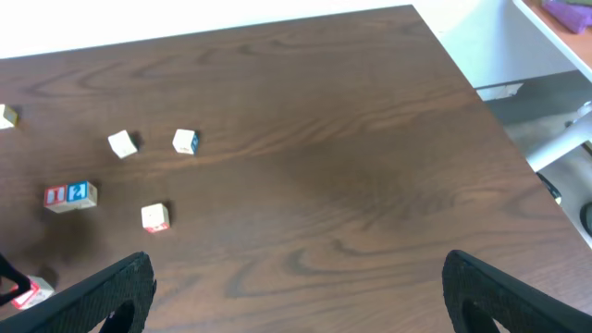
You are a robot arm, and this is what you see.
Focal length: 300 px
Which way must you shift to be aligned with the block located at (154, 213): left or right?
Should be left.
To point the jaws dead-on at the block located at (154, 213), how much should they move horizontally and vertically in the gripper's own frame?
Move the gripper 20.8 centimetres left and 17.9 centimetres down.
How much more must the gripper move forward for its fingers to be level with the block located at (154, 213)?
30.2 centimetres forward.
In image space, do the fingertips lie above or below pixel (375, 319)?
In the picture, the fingertips are above pixel (375, 319).
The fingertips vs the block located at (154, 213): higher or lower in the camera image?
In the camera image, the fingertips appear lower than the block located at (154, 213).
